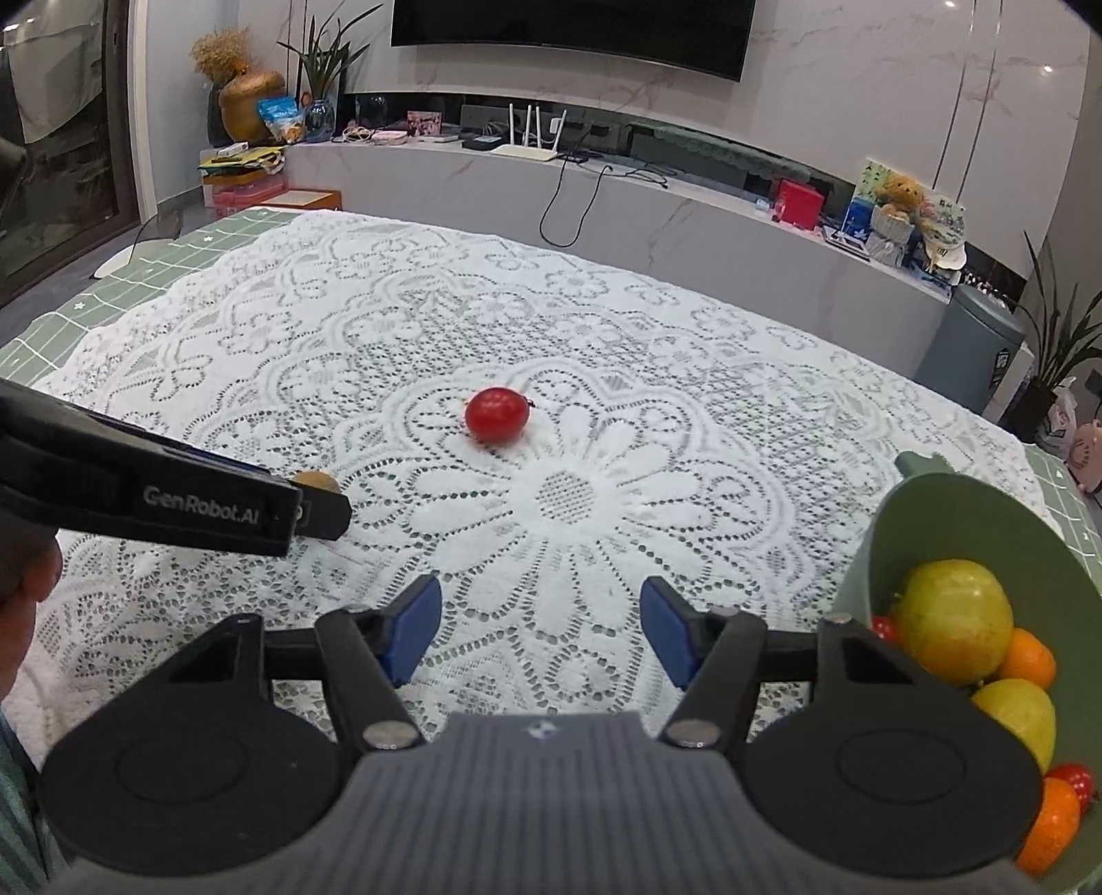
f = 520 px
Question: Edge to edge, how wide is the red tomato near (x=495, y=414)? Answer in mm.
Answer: 31 millimetres

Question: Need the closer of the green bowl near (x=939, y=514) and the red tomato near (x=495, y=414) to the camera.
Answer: the green bowl

